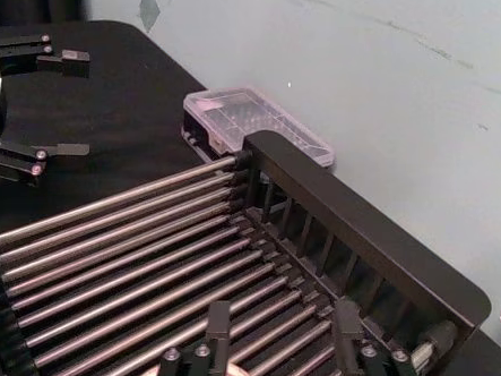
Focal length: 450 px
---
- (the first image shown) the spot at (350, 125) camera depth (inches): 16
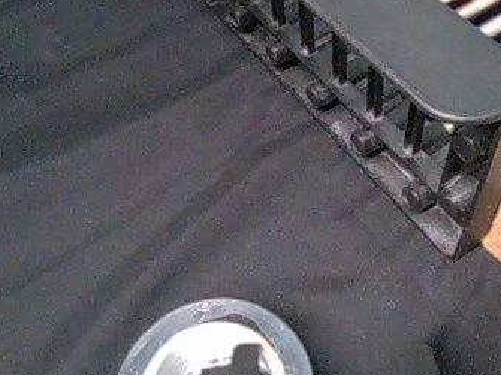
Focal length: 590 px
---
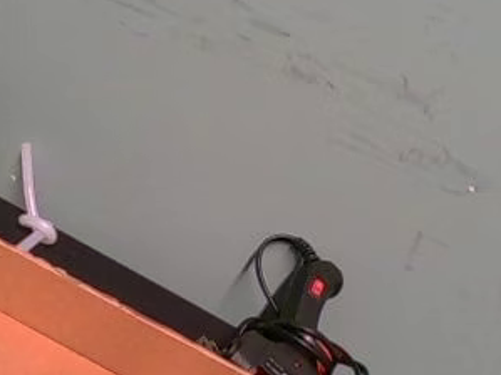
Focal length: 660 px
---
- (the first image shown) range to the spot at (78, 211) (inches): 11
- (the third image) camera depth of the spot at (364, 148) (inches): 15
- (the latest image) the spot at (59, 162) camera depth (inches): 17
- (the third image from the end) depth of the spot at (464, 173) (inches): 13
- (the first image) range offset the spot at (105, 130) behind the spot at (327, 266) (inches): 7
